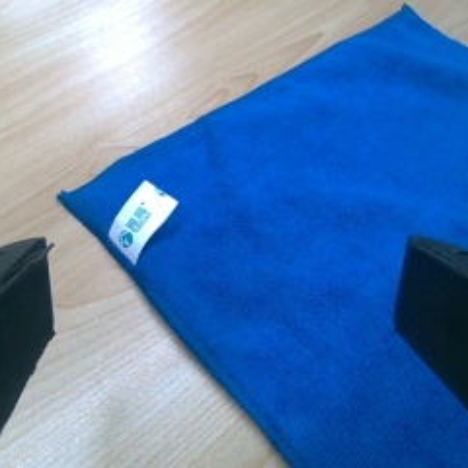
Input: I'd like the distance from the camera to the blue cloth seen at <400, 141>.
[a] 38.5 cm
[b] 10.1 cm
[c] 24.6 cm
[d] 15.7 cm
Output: [c] 24.6 cm
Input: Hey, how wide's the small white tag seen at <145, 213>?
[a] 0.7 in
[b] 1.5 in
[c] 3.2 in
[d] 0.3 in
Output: [a] 0.7 in
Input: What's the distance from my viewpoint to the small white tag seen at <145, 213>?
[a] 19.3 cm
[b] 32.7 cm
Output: [a] 19.3 cm
